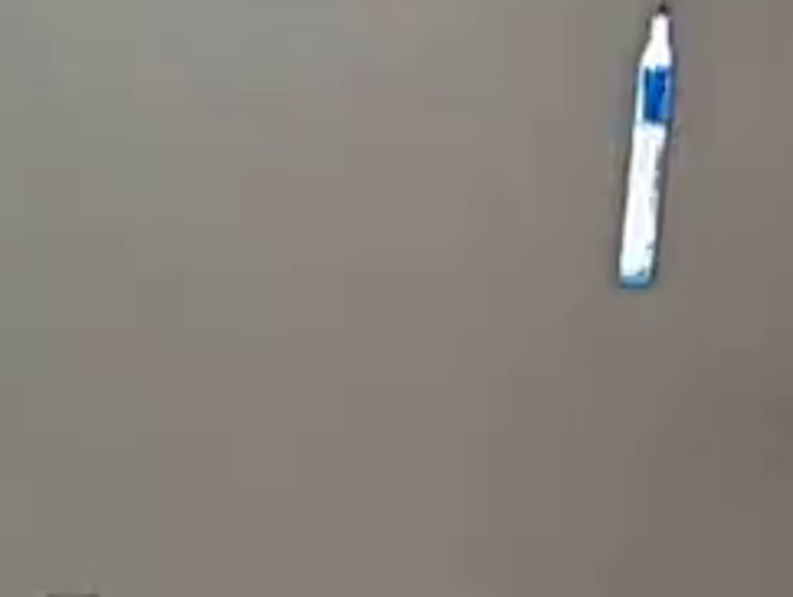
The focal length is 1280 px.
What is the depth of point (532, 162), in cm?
62.7
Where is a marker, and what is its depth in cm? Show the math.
Position in the image: (657, 63)
Edges: (635, 288), (663, 4)
Size in the image = √((663 - 635)² + (288 - 4)²) = 285 px
True size ≈ 13.8 cm
Depth = focal length · true size / size in the image = 1280 · 13.8 / 285 = 62.0 cm
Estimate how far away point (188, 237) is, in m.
0.64
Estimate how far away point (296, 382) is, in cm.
64.5
